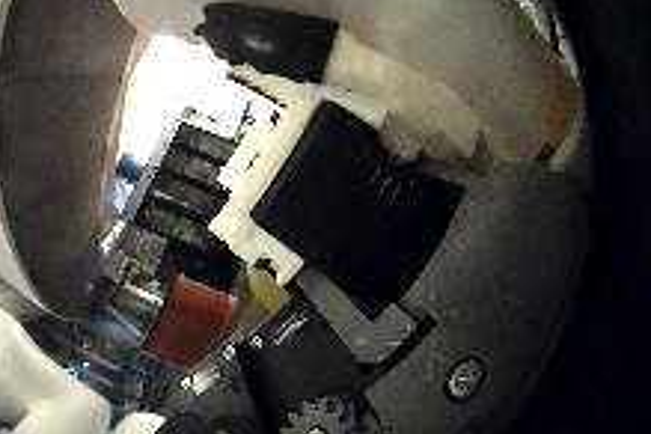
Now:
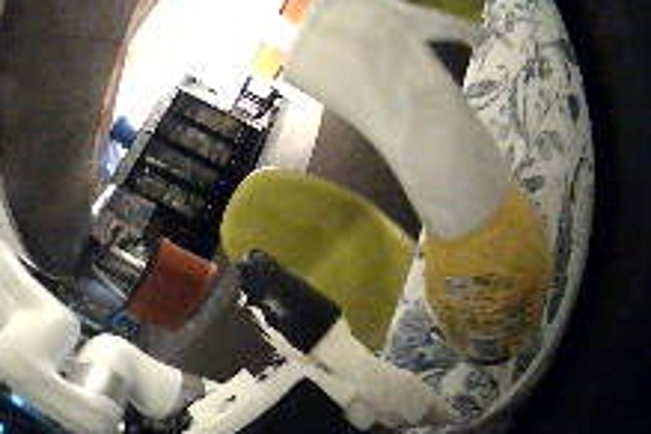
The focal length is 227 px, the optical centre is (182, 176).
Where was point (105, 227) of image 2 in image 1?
[117, 265]
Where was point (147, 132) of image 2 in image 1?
[153, 167]
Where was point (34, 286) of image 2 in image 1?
[50, 367]
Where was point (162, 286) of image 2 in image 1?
[181, 324]
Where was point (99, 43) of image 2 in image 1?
[98, 80]
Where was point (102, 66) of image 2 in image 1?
[103, 103]
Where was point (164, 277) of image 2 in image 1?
[184, 315]
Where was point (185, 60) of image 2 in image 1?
[184, 91]
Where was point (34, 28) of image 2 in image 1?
[32, 68]
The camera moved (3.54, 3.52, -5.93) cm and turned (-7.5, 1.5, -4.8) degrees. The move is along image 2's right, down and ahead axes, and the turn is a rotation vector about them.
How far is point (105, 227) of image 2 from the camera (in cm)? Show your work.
In image 1: (117, 265)
Lens distortion: small
Without the rotation = (117, 265) rotated by (7.5, -1.5, 4.8) degrees = (107, 227)
Disparity in x = 107 − 105 = 2 px, too small to triangulate
Depth ≈ 518.5 cm
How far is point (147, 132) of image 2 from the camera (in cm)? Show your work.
In image 1: (153, 167)
Lens distortion: small
Without the rotation = (153, 167) rotated by (7.5, -1.5, 4.8) degrees = (149, 134)
Disparity in x = 149 − 147 = 2 px, too small to triangulate
Depth ≈ 331.7 cm
